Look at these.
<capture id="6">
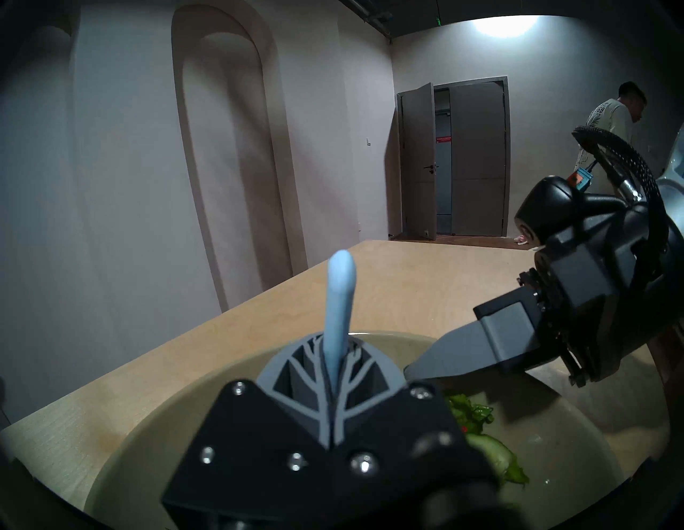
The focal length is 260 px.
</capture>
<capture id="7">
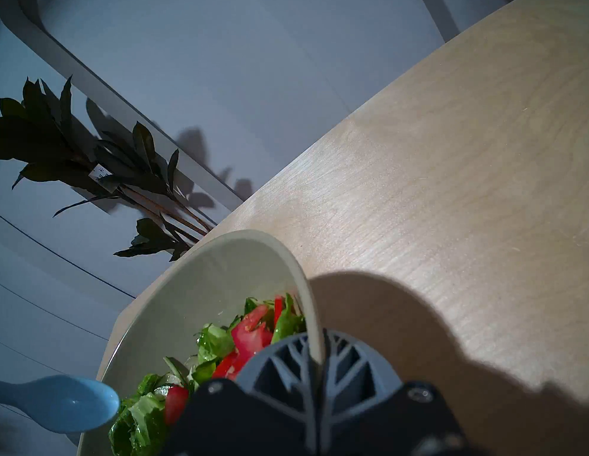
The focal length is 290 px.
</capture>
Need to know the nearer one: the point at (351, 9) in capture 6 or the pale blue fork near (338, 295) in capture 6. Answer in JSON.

{"result": "pale blue fork near (338, 295) in capture 6"}

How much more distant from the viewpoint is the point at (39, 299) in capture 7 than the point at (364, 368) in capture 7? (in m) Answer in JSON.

{"result_m": 1.78}

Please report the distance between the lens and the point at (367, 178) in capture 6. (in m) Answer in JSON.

{"result_m": 3.27}

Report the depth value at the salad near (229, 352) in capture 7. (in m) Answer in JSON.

{"result_m": 0.15}

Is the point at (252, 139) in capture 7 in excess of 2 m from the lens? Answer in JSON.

{"result": false}

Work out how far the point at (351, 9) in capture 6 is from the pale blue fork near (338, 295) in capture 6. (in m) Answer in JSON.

{"result_m": 4.02}

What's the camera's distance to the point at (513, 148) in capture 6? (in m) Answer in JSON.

{"result_m": 3.13}

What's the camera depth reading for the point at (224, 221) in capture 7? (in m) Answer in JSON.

{"result_m": 0.49}

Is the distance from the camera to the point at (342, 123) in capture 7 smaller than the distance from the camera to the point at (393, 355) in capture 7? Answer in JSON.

{"result": false}

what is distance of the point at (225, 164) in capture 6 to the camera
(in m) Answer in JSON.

{"result_m": 1.60}

